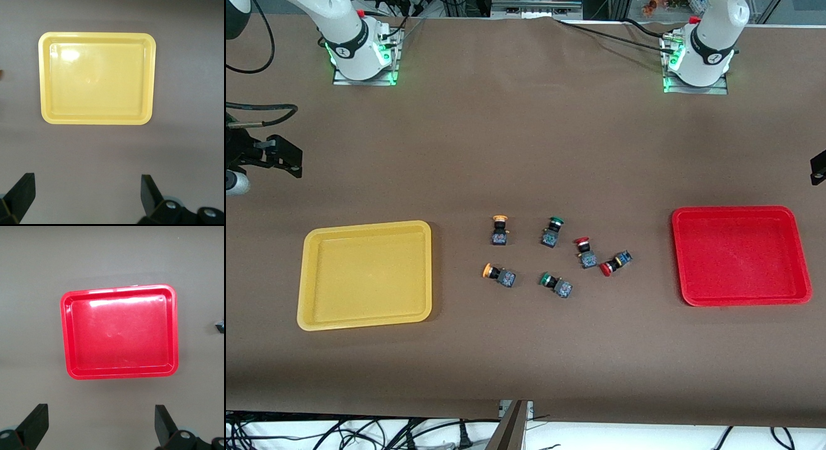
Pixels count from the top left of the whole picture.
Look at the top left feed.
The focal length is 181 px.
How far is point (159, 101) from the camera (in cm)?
56.3
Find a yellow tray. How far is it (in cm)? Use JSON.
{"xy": [96, 77], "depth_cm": 55.2}
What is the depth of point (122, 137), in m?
0.582
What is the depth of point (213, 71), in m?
0.547
